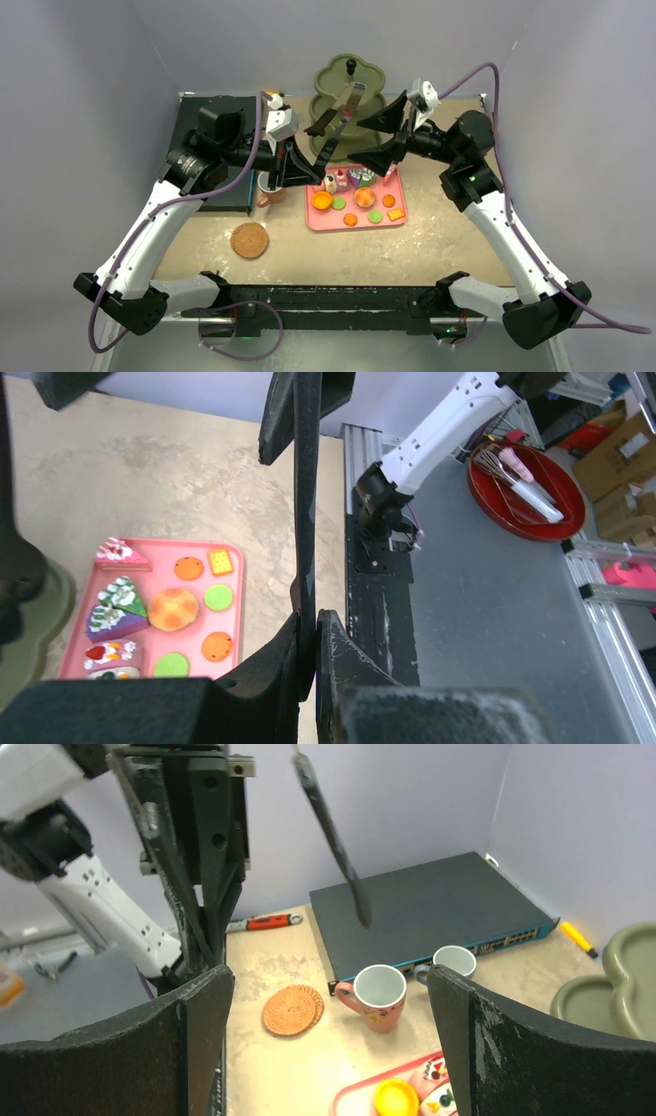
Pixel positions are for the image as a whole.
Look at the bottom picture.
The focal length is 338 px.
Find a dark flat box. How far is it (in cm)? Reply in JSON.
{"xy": [433, 903], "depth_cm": 73.5}
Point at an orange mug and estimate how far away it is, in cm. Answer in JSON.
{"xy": [379, 994], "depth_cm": 56.3}
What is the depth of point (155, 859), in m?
0.198
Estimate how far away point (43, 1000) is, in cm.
71.2
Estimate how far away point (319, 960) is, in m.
0.713
